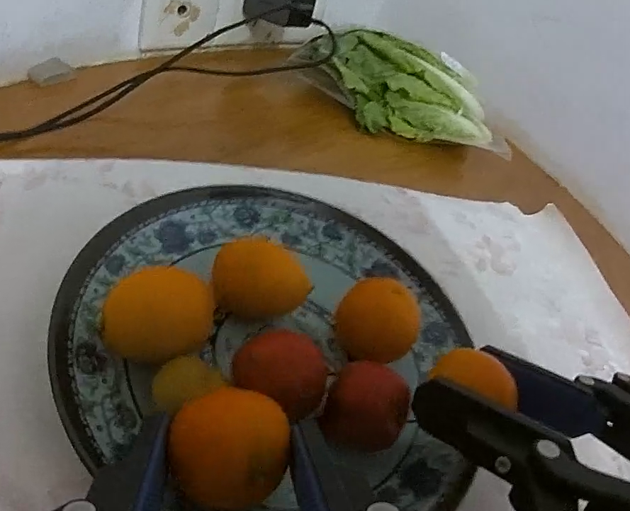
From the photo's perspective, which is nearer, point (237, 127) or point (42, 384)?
point (42, 384)

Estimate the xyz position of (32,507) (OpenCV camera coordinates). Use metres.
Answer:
(-0.082, 0.074, 0.093)

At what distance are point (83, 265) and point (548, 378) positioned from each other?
0.176 metres

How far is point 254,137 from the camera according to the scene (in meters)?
0.308

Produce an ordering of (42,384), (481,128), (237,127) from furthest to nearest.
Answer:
(481,128) → (237,127) → (42,384)

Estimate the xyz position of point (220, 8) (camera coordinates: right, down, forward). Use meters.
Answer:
(-0.084, -0.262, 0.396)

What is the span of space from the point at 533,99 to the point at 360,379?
56.3 cm

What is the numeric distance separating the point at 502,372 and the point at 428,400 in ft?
0.097

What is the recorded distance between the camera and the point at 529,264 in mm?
308

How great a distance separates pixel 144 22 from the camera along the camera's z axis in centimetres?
34.2

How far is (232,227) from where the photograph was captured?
8.03 inches

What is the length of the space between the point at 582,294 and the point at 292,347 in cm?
29.1

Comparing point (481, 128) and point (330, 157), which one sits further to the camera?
point (481, 128)

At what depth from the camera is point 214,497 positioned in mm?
96

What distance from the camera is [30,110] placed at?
253mm

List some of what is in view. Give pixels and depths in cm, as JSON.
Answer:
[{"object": "small yellow fruit", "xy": [183, 381], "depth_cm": 12.1}, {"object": "orange", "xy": [228, 446], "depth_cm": 9.7}, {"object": "blue-flowered plate", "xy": [244, 204], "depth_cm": 21.1}]

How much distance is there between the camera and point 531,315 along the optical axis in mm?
262

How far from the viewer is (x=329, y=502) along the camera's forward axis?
0.257 feet
